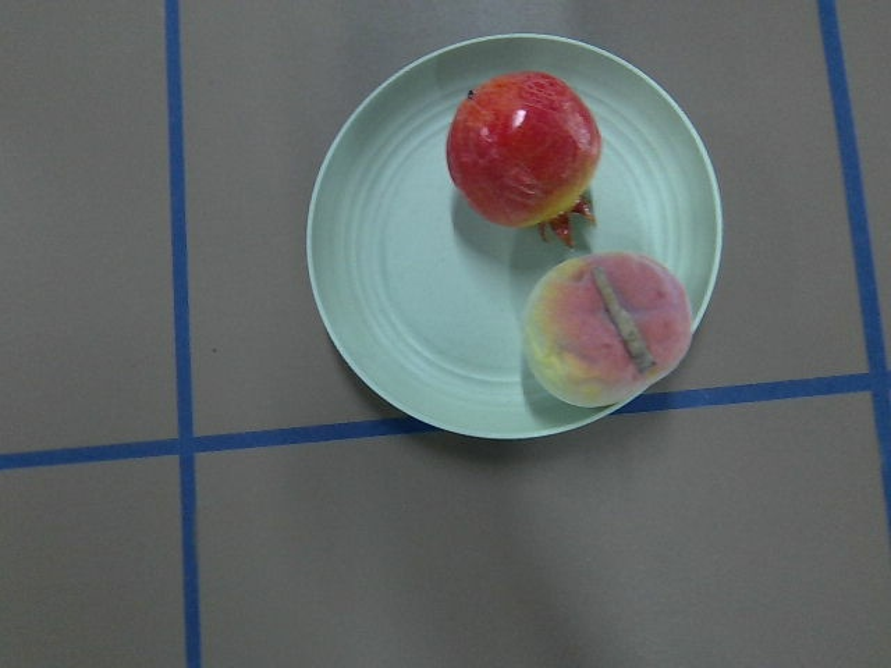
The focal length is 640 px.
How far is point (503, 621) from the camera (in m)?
0.372
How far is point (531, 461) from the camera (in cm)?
37.7
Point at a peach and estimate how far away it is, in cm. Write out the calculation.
Location: (607, 320)
Edge pixels: (523, 343), (689, 312)
Size in the image = sqrt((689 - 523)**2 + (343 - 312)**2) = 169 px
Real size ~ 8.1 cm
Distance from the camera = focal length * real size / size in the image = 640 * 8.1 / 169 = 30.7 cm
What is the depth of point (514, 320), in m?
0.379
